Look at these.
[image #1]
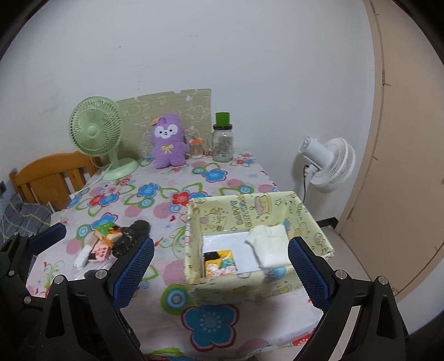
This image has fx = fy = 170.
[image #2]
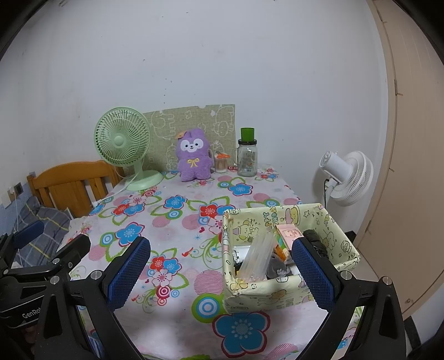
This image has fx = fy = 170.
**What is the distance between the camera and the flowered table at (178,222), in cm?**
approx. 43.7 centimetres

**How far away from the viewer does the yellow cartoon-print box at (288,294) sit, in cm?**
approx. 17.2 centimetres

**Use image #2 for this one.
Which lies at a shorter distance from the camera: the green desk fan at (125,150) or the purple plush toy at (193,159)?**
the green desk fan

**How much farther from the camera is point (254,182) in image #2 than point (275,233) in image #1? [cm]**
31.5 centimetres

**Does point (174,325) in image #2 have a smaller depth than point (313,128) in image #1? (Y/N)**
Y

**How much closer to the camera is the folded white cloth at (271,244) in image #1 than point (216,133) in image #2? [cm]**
44.8 centimetres

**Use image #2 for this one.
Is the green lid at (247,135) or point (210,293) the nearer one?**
point (210,293)

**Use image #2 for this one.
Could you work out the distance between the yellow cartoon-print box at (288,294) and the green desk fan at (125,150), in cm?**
approx. 58.8 centimetres

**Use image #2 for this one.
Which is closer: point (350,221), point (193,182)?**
point (193,182)

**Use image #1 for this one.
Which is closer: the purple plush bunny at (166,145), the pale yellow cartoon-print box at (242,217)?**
the pale yellow cartoon-print box

